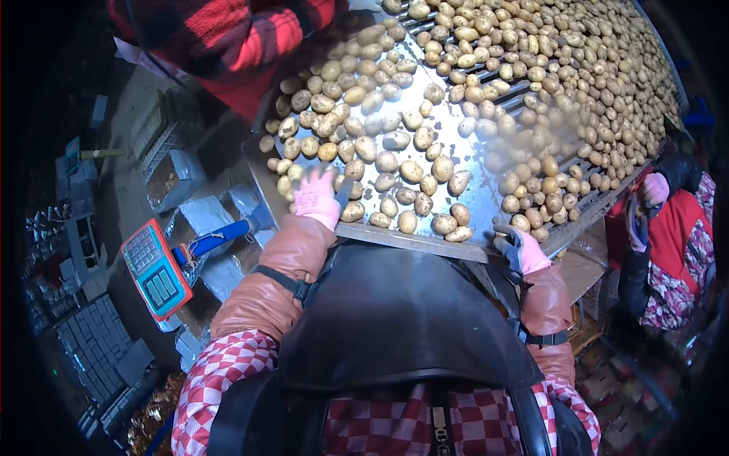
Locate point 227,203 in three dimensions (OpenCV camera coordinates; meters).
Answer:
(-0.926, -0.153, 1.195)

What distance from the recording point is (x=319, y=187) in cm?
44.7

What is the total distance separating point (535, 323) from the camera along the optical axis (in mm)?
315

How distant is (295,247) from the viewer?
374 mm

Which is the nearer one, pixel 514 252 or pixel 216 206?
pixel 514 252

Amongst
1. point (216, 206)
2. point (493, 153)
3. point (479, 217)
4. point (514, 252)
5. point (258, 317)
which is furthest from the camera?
point (216, 206)

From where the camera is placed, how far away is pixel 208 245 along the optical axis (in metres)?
0.648

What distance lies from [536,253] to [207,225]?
1.185m

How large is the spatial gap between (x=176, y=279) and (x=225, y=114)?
4.965 ft

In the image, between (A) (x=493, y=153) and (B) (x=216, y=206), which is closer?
(A) (x=493, y=153)

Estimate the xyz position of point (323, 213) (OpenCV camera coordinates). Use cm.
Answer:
(-10.7, -2.8, 43.6)

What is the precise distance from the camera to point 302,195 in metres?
0.455

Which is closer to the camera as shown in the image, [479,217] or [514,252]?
[514,252]

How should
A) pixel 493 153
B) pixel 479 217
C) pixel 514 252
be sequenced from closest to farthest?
pixel 514 252 → pixel 493 153 → pixel 479 217

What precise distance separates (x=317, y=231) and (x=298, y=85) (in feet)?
1.206

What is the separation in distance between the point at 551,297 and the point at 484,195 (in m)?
0.307

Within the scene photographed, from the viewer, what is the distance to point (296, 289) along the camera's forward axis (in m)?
0.376

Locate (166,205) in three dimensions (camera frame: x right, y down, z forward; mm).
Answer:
(-1664, -174, 1236)

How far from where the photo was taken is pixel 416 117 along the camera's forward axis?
468 millimetres

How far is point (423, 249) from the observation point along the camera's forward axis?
0.509 m

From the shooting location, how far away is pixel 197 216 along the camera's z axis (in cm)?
82.3

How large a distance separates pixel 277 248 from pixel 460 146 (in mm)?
454

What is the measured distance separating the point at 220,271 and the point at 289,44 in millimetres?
1147
